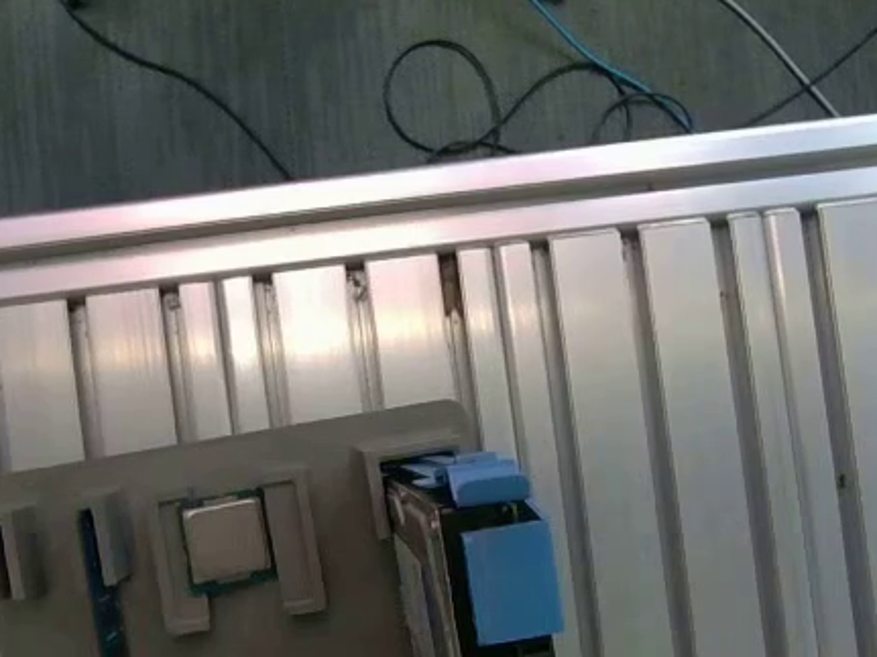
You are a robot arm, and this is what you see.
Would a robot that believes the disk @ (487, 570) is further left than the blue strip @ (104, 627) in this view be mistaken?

yes

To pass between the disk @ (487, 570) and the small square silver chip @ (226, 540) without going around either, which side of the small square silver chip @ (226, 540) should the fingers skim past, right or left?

right

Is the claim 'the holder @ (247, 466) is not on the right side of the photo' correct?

yes

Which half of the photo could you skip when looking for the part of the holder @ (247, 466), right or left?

right

